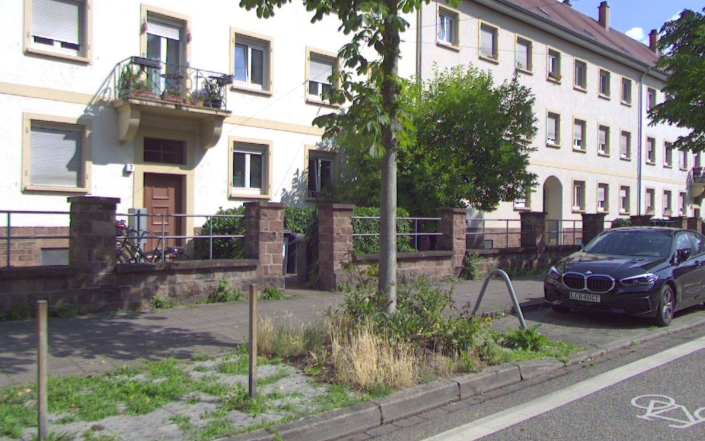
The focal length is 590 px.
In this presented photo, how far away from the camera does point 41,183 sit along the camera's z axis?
43.2ft

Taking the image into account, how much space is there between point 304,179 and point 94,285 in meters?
10.6

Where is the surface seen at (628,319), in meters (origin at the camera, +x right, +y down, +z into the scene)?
(4.33, 1.50, 9.51)

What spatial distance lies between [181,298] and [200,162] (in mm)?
7559

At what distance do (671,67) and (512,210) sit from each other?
1119 cm

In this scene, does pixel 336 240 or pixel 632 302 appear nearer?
pixel 632 302

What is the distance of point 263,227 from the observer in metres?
9.91

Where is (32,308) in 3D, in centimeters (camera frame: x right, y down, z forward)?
(-414, 110, 743)

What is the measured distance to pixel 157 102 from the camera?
13884 mm

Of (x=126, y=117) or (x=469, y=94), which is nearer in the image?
(x=126, y=117)

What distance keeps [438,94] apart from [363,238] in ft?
25.3

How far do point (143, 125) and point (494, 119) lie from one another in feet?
33.7

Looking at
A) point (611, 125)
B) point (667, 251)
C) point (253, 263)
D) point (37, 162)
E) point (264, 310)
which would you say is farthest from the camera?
point (611, 125)

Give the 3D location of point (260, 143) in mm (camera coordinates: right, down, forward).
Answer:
(-2706, -2175, 17066)

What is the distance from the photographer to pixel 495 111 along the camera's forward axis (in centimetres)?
1714

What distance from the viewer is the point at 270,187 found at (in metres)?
17.3

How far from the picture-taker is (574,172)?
2983 centimetres

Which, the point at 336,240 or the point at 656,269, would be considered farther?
the point at 336,240

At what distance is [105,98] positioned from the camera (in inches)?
550

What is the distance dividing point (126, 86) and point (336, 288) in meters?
7.21

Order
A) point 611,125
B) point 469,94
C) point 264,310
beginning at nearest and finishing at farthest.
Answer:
point 264,310 → point 469,94 → point 611,125

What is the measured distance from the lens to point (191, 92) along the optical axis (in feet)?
50.6

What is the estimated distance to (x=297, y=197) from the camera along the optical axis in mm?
18003
